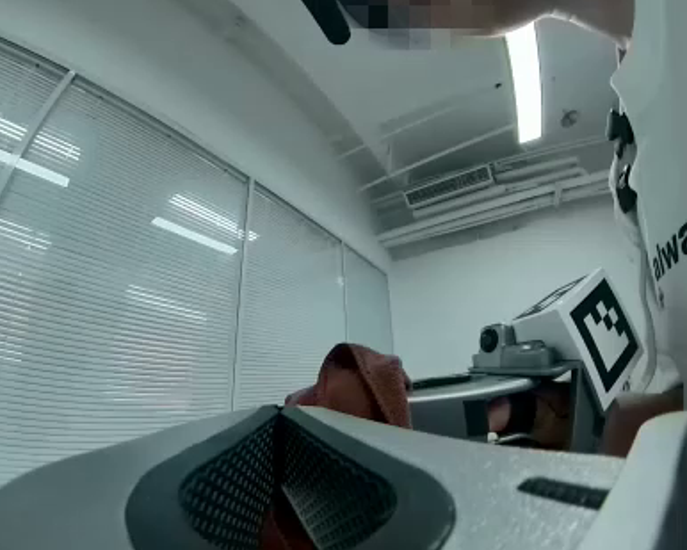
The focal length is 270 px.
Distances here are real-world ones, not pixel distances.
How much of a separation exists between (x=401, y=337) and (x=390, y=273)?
32.58 inches

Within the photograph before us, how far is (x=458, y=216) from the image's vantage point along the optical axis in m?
3.03

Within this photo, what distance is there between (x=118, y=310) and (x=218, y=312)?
0.45 meters

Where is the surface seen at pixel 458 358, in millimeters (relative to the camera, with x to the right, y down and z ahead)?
(1311, 923, 2943)

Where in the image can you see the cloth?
(358, 378)

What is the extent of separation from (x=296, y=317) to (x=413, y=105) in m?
2.24

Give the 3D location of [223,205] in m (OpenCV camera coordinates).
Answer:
(-0.626, -0.377, 1.305)

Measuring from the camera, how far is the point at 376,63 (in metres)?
1.94

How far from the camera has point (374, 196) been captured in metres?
3.55

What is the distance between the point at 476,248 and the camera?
132.50 inches

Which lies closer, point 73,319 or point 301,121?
point 73,319

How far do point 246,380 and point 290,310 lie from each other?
531 millimetres

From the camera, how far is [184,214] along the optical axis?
1.08 meters

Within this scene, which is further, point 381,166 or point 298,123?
point 381,166

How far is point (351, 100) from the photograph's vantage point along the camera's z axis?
225.7 centimetres

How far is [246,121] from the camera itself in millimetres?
1597

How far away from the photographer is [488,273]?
10.544 ft

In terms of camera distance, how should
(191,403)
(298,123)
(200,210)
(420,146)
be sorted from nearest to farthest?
(191,403) < (200,210) < (298,123) < (420,146)
